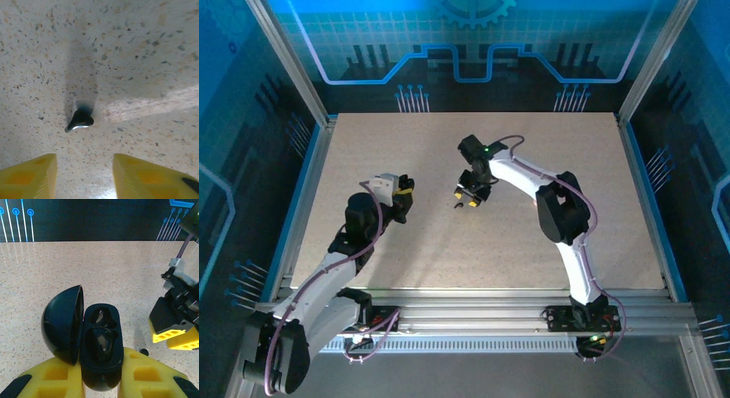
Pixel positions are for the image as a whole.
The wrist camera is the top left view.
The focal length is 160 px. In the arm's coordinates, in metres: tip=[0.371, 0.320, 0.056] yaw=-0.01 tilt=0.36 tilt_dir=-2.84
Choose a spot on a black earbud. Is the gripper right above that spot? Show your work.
Black earbud: pixel (79, 120)
Spot straight below the gripper: (102, 118)
Gap right in the image: about -0.015 m
Gap up in the image: about 0.001 m
Image right, in the arm's axes = (cos(yaw), sin(yaw)) = (cos(-0.01), sin(-0.01)) = (1.000, -0.010)
Image up, in the arm's axes = (-sin(yaw), cos(yaw)) = (0.010, 1.000)
Move = gap right * image right + gap up * image up = -0.015 * (1.000, -0.010) + 0.001 * (0.010, 1.000) = (-0.015, 0.001) m
New position = tip + move = (0.371, 0.320) + (-0.015, 0.001) = (0.356, 0.321) m
Length of the move = sqrt((-0.015)^2 + 0.001^2) = 0.015 m
Lined up (within 0.02 m)? 0.015 < 0.02, so yes
